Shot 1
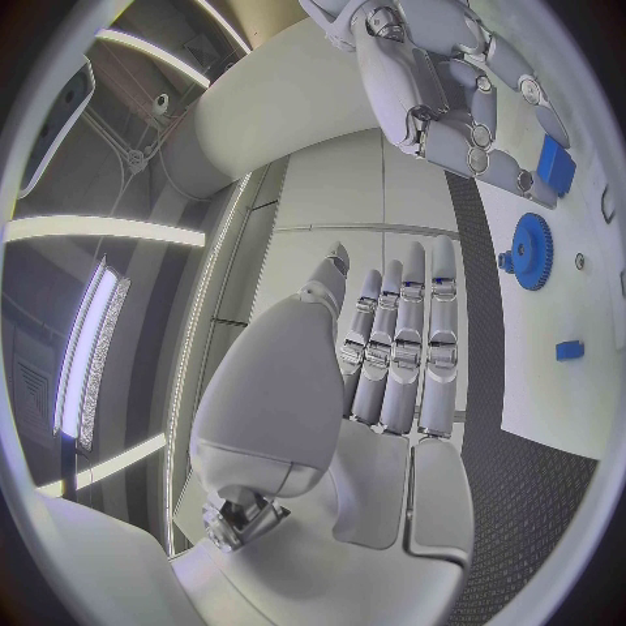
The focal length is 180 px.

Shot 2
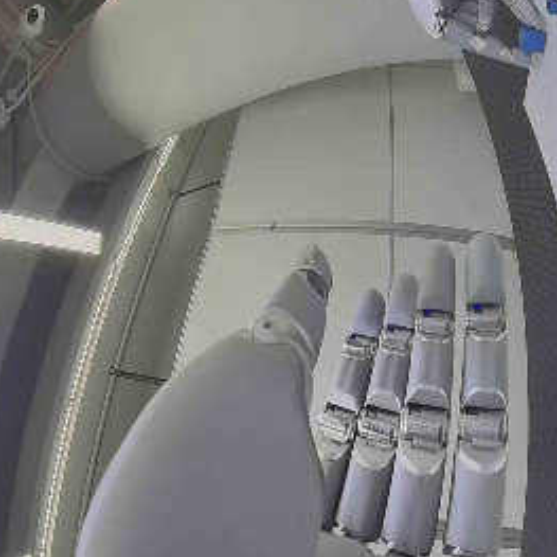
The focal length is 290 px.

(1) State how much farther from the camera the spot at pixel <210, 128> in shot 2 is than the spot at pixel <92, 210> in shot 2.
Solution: Depth-wise, the spot at pixel <210, 128> in shot 2 exceeds the spot at pixel <92, 210> in shot 2 by 0.34m.
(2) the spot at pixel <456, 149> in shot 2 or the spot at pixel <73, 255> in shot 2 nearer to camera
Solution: The spot at pixel <456, 149> in shot 2 and the spot at pixel <73, 255> in shot 2 differ in depth, and the closer of them is the spot at pixel <456, 149> in shot 2.
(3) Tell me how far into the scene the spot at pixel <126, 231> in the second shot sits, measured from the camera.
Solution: The range from the camera to the spot at pixel <126, 231> in the second shot is 1.61m.
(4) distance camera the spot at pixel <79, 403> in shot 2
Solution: The distance from the camera to the spot at pixel <79, 403> in shot 2 comes out to 1.30m.
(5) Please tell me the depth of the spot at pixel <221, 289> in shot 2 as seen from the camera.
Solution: Measured from the camera, the spot at pixel <221, 289> in shot 2 is 1.25m away.
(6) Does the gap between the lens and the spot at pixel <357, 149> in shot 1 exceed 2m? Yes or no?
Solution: no
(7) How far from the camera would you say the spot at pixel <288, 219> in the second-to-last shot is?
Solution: The spot at pixel <288, 219> in the second-to-last shot sits 1.28m from the camera.
